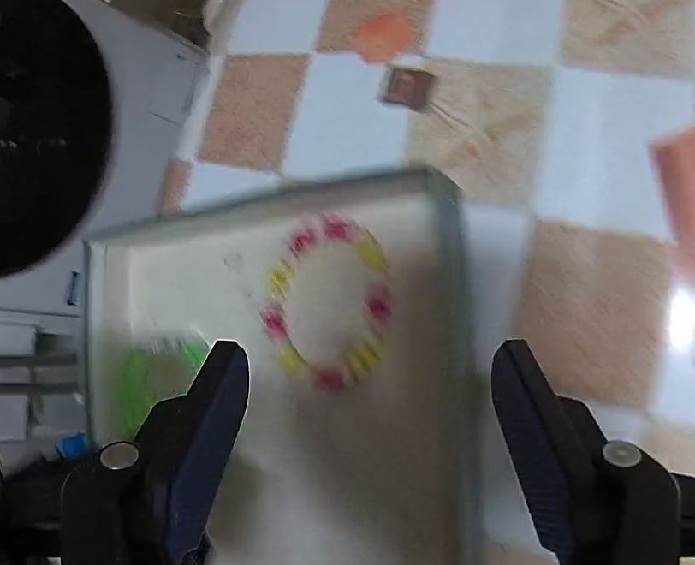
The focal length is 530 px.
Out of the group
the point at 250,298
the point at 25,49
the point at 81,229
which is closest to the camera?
the point at 250,298

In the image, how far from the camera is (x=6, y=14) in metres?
0.62

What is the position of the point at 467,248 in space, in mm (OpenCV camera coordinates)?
(49, -13, 210)

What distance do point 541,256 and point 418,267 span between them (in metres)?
0.05

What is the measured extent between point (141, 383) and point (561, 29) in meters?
0.28

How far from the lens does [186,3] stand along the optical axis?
115.0cm

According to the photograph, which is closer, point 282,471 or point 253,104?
point 282,471

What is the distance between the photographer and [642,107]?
177mm

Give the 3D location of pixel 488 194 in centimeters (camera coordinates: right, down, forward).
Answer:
(5.7, -3.5, 20.7)

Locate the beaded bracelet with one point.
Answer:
[374, 313]

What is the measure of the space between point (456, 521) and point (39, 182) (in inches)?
33.35

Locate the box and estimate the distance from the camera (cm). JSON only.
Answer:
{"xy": [451, 288], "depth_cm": 19.4}

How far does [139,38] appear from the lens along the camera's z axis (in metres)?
0.87

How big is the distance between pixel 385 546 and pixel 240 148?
0.21 m

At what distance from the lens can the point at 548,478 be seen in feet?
0.26

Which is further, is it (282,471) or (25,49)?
(25,49)

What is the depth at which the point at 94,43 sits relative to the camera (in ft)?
2.59

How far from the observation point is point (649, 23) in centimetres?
17.5

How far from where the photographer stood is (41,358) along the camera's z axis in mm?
685
